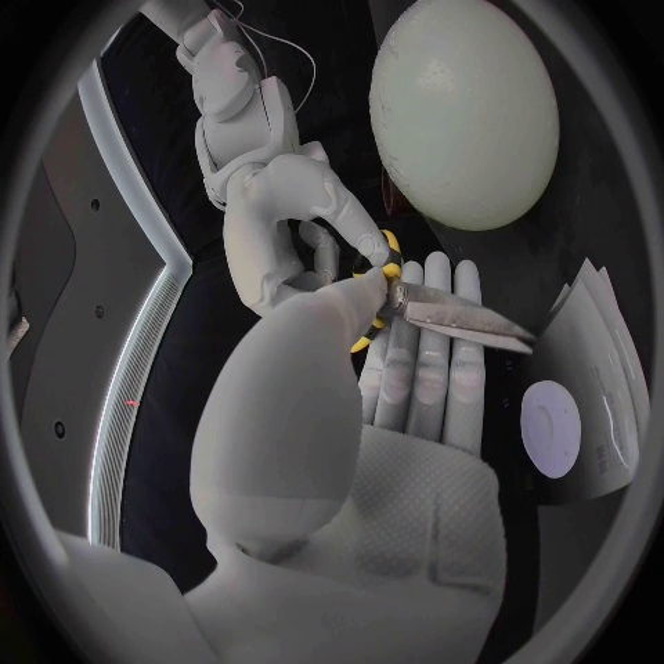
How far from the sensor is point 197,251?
4.191 feet

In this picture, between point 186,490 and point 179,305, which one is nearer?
point 186,490

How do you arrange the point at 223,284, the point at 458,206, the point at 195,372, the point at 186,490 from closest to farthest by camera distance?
the point at 458,206 → the point at 186,490 → the point at 195,372 → the point at 223,284

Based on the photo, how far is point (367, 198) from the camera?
1.00m

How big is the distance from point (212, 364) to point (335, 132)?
1145mm

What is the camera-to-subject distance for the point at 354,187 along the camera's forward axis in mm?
1046

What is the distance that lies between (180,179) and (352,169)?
1.14 meters

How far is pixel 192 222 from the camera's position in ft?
3.61

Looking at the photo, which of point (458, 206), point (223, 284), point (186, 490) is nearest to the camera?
point (458, 206)

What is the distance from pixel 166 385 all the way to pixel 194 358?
0.24 metres

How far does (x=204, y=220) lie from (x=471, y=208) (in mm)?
1564

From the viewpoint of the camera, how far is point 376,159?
906 mm

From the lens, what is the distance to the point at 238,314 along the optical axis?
0.88 meters

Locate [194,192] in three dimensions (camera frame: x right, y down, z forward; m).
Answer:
(-0.953, -0.747, 0.957)

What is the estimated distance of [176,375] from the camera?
805 millimetres

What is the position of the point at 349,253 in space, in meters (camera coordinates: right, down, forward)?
(0.071, -0.286, 0.861)

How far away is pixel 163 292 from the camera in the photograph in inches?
42.75

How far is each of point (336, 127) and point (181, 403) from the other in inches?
54.06

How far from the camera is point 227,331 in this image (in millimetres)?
843

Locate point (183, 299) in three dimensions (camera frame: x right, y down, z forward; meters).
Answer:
(-1.145, -0.184, 1.164)

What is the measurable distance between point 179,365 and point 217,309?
1.129 ft

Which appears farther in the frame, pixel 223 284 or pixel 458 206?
pixel 223 284
